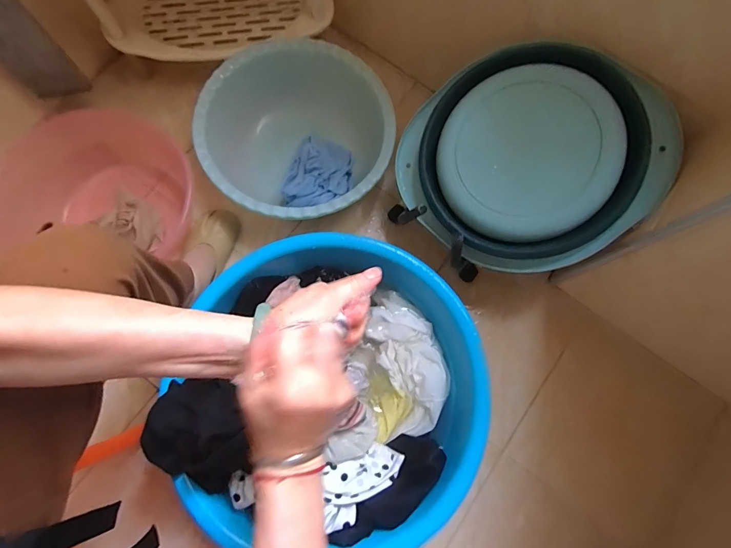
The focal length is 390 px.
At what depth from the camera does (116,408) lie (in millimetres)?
714

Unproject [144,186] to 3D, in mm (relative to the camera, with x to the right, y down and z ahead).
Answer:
(-473, -187, 829)

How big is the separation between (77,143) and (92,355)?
71.0 cm

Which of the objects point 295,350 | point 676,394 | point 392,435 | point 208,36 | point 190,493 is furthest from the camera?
point 208,36

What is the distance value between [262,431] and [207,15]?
0.920 meters

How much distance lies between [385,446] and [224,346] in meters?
0.424

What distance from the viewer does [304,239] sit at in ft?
2.099

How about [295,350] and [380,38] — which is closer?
[295,350]

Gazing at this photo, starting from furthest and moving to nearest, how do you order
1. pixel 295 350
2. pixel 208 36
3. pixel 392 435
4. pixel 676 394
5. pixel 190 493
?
pixel 208 36
pixel 676 394
pixel 392 435
pixel 190 493
pixel 295 350

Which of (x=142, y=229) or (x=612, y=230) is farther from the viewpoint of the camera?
(x=142, y=229)

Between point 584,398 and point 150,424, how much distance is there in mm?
738

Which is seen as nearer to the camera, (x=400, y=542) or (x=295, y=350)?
(x=295, y=350)

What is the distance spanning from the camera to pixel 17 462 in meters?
0.368

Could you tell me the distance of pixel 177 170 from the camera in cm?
80.0

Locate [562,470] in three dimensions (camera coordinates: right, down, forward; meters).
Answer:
(0.363, 0.364, 0.715)

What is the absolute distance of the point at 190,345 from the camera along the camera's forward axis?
296mm

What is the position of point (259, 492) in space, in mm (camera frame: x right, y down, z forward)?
(-80, 164, 290)

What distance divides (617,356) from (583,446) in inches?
7.22

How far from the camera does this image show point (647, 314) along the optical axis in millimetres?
719

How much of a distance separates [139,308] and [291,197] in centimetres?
49.4

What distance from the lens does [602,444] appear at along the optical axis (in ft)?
2.325

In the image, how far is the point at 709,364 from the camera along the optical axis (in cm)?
68.7

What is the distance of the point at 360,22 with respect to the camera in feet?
2.932
